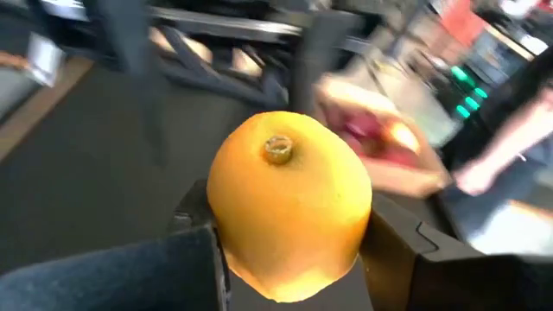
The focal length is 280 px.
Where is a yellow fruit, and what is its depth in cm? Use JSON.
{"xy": [290, 194], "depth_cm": 7.5}
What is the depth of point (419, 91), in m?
3.482
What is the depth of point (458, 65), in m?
3.457
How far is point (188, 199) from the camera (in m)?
0.089
